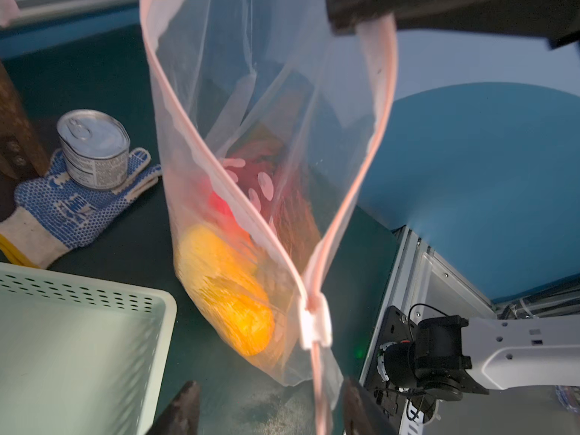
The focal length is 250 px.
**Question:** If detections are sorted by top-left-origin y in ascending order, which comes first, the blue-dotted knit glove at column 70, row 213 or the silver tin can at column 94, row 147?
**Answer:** the silver tin can

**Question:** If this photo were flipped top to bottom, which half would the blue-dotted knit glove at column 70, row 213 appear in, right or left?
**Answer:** left

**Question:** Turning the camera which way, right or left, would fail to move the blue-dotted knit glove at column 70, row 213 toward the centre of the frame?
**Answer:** right

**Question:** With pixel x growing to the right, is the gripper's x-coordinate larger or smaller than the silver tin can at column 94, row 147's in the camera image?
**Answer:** larger

